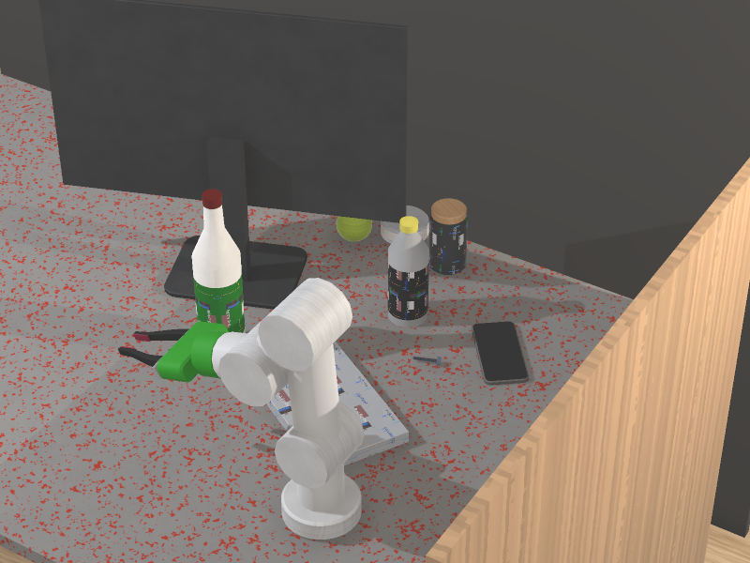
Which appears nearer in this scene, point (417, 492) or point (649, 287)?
point (649, 287)

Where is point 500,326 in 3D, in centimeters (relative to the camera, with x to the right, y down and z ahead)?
(20.6, 7.3, 289.8)

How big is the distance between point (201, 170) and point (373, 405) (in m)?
0.50

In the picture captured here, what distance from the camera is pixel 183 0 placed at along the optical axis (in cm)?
352.3

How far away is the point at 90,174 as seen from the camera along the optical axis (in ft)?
9.69

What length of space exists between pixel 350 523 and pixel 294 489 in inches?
3.84

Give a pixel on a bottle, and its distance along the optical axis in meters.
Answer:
(408, 276), 2.844 meters

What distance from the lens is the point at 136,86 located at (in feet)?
9.27

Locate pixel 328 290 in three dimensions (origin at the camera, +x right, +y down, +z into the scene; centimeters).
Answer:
(-6.2, 1.2, 235.8)

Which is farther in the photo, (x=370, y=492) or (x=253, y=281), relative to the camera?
(x=253, y=281)

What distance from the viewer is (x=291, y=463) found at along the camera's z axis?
246.6 cm

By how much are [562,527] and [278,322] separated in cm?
47.3

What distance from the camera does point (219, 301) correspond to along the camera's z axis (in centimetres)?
276.5

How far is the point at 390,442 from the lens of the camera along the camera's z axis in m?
2.67

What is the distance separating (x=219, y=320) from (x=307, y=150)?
308mm

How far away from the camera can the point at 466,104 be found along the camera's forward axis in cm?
326.9

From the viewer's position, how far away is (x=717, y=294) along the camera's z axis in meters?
2.68

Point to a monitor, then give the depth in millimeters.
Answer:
(232, 117), 2826 millimeters

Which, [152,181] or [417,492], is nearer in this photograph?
[417,492]
